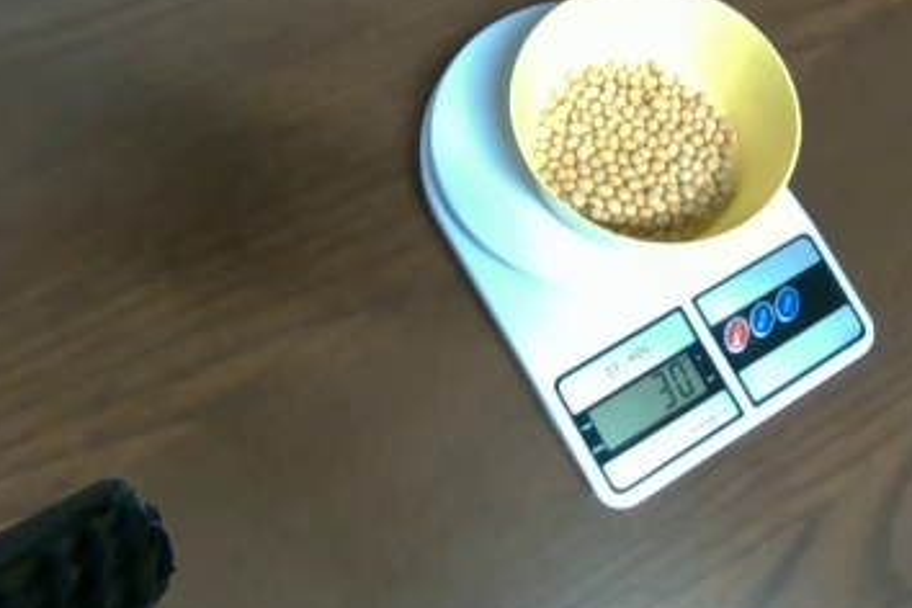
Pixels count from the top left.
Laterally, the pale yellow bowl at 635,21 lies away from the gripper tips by 3 centimeters to the right.
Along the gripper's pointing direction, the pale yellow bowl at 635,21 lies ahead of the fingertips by 31 centimeters.
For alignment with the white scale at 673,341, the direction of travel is right.
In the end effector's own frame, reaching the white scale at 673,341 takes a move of 5 centimeters to the right, 13 centimeters down and 24 centimeters forward.
